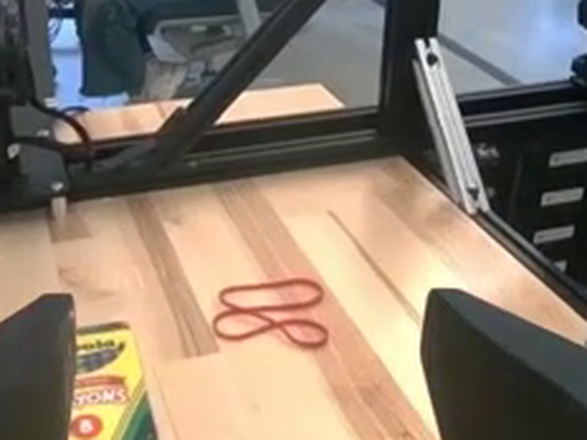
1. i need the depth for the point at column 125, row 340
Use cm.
roughly 49.7 cm
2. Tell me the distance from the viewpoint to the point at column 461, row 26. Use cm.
roughly 358.4 cm
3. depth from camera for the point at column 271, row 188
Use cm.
roughly 69.3 cm
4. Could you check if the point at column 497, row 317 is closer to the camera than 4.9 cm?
no
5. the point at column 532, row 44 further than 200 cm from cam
yes
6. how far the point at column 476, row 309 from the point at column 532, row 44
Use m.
roughly 3.493 m
